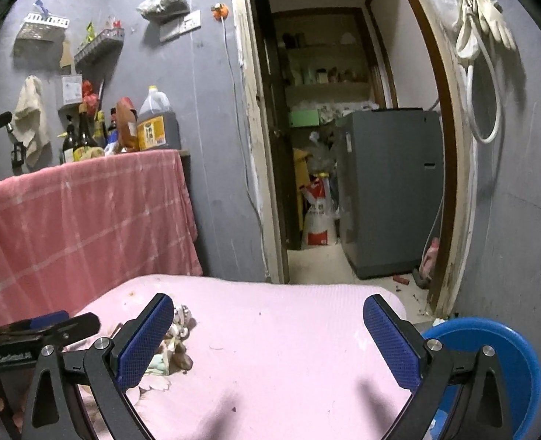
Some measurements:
1. Is the pink checked cloth at (x=83, y=220) less than 10 cm away from where the picture was taken? Answer yes or no.
no
2. Which sits in front relative to the camera, the spot at pixel (x=139, y=354) or the oil jug at (x=157, y=120)?
the spot at pixel (x=139, y=354)
3. Which is closer to where the photo was taken from, the grey machine at (x=389, y=190) or the bare pink cloth at (x=286, y=338)?
the bare pink cloth
4. How far away does the spot at pixel (x=239, y=137) sit from the point where this was shot in centimeters?
65.1 cm
5. Is the spot at pixel (x=220, y=69) nearer to the point the photo was taken from than the spot at pixel (x=290, y=328)? Answer yes or no.
no
6. How far from the camera would you say the spot at pixel (x=349, y=220) is in centimeters?
121.3 cm
7. Which is further into the scene, the spot at pixel (x=189, y=264) or the spot at pixel (x=348, y=276)?
the spot at pixel (x=348, y=276)
